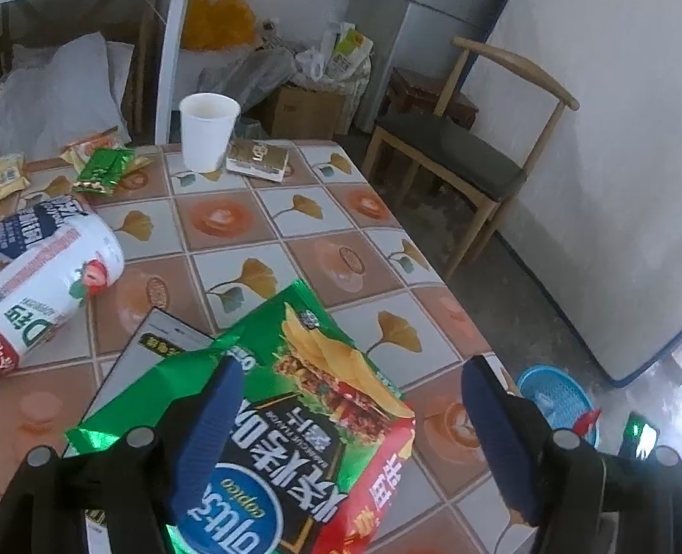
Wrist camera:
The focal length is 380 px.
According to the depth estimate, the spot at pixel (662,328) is 897 millimetres from the camera.
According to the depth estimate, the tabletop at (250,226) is 385 millimetres from the camera.
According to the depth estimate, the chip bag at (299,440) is 180 millimetres from the camera.
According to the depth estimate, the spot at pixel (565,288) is 1222 millimetres from the camera.
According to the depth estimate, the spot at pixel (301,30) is 1731 millimetres from the camera.
